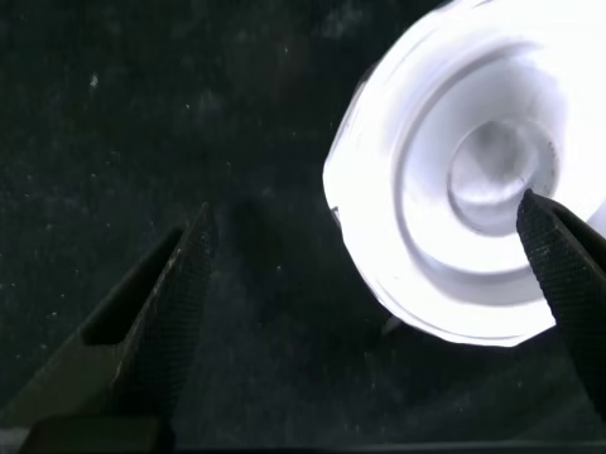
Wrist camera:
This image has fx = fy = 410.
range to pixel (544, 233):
101 mm
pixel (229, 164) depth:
137 mm
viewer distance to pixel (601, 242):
88 mm
